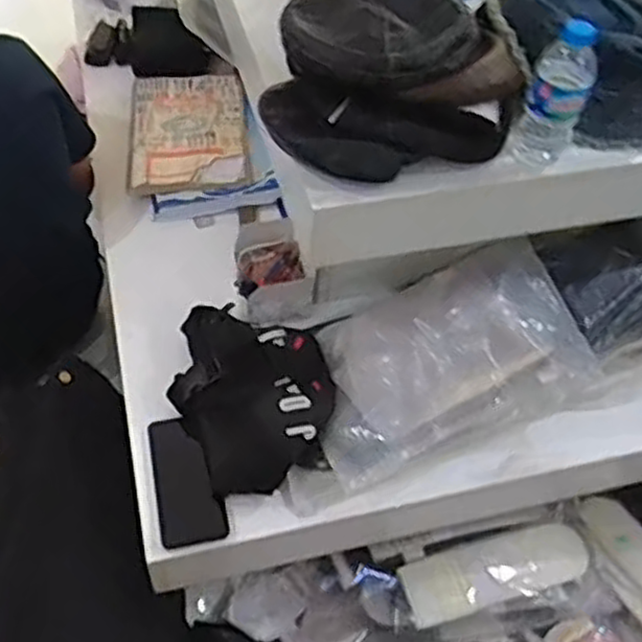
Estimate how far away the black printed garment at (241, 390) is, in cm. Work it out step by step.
Edge pixels: (229, 307), (229, 496)
Real size across the line of sight ≈ 23.9 cm
Size in pixels = 496 − 307 = 189 px
Focal length ≈ 770 px
Depth = focal length × real size ÷ size in pixels = 770 × 23.9 ÷ 189 = 97.4 cm
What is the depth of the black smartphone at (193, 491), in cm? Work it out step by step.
Edge pixels: (178, 417), (195, 546)
Real size across the line of sight ≈ 15.6 cm
Size in pixels = √((195 − 178)² + (546 − 417)²) = 130 px
Depth = focal length × real size ÷ size in pixels = 770 × 15.6 ÷ 130 = 92.4 cm
